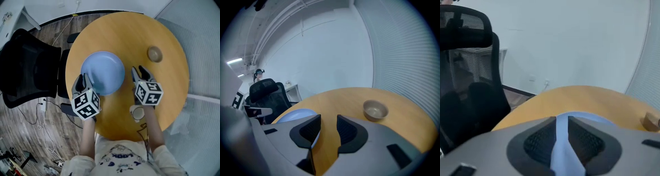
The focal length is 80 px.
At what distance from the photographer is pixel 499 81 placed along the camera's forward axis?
0.467 m

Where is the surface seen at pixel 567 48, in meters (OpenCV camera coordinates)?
(0.230, -0.531, 1.034)

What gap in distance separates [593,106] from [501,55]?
1441 millimetres

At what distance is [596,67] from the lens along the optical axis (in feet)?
3.455

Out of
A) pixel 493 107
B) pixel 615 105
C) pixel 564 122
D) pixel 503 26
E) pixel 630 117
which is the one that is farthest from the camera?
pixel 503 26

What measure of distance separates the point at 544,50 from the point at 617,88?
1246 mm

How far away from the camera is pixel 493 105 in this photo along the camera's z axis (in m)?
0.432

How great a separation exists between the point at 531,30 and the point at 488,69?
93.4 centimetres

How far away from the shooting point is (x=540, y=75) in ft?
4.243

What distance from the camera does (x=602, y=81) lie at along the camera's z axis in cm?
110.2

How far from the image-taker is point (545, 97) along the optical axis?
341mm

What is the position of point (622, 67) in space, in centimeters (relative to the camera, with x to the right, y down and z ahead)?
(102.3, -26.0, 91.1)

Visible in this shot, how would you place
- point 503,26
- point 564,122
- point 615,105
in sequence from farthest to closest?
point 503,26, point 615,105, point 564,122

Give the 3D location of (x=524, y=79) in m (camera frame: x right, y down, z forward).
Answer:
(-0.424, -0.130, 1.389)

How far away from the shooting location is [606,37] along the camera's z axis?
0.847 m

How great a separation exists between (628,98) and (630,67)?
0.776 meters

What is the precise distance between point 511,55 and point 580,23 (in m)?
1.111

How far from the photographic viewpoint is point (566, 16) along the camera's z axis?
853 mm

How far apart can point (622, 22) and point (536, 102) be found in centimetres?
142.0

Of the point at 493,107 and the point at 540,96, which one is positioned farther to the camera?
the point at 493,107

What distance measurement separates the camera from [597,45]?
36.38 inches

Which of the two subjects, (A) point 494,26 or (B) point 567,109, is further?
(A) point 494,26

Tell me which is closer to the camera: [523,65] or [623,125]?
[623,125]
